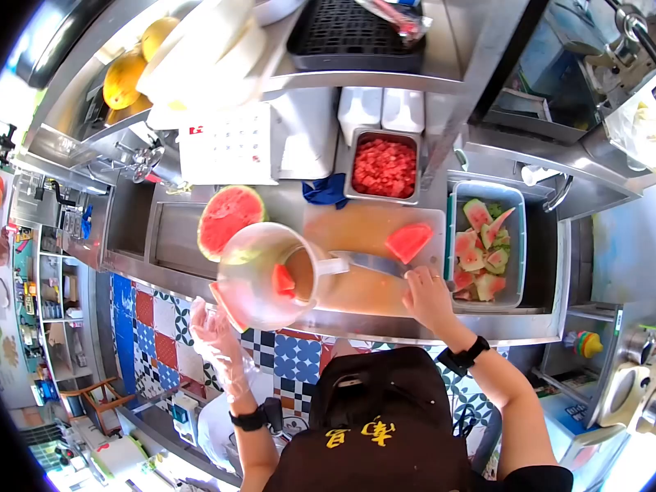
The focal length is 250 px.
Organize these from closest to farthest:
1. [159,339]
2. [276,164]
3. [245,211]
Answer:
[276,164], [245,211], [159,339]

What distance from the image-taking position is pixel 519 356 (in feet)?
3.88

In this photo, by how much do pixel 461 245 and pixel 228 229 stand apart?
0.69 meters

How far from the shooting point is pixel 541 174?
0.48 m

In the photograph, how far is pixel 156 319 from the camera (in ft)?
6.07

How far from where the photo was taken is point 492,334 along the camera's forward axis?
2.10 meters

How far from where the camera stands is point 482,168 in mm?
606

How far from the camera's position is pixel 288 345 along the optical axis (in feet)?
5.05

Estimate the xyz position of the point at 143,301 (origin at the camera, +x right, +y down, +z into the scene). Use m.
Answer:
(-1.796, 0.550, 1.915)

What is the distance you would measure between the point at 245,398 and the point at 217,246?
0.37 metres

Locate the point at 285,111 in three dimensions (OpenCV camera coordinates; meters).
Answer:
(-0.075, -0.222, 0.373)

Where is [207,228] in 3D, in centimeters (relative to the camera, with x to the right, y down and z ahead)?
(-32.2, -4.4, 61.8)

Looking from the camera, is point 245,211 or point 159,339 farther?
point 159,339

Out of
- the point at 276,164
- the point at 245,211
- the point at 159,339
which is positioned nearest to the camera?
the point at 276,164

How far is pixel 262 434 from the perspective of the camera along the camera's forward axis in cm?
35.0

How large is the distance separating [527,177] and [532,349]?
1.26m

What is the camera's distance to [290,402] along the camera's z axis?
1508 mm

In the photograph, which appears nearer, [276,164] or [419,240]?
[276,164]

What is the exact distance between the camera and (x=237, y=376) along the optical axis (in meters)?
0.37

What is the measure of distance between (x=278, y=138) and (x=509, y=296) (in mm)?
773

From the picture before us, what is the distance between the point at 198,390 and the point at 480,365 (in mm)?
2317

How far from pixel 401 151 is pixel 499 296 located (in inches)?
22.77
